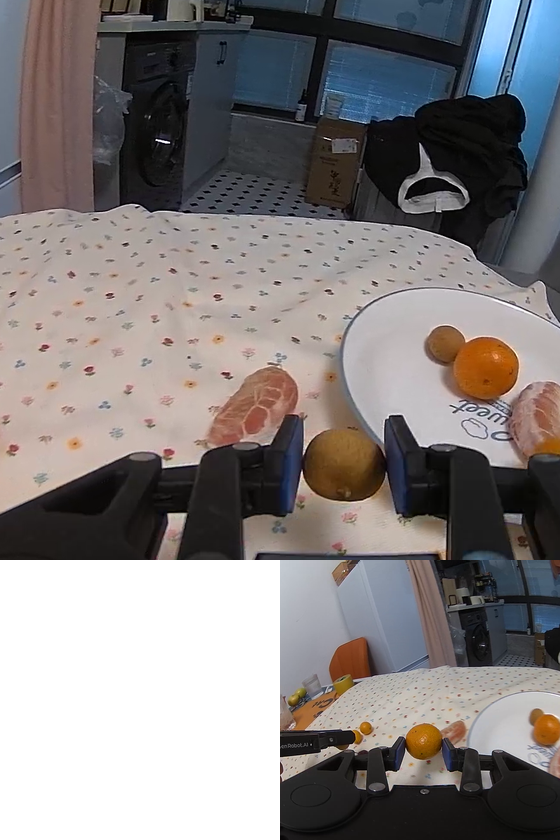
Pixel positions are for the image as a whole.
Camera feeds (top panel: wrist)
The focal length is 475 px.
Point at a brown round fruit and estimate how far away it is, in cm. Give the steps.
Location: (343, 463)
Edge pixels: (344, 429), (344, 502)
Size in the image = 502 - 429 = 73 px
Actual size ≈ 2.2 cm
Depth = focal length * actual size / size in the image = 475 * 2.2 / 73 = 14.3 cm
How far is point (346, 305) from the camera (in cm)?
38.3
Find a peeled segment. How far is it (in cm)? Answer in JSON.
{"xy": [540, 419], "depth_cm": 27.4}
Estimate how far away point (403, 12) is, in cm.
226.0
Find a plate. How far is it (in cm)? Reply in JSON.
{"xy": [390, 360], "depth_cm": 31.1}
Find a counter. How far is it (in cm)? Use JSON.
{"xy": [97, 309], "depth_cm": 31.4}
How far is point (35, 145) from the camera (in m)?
0.922
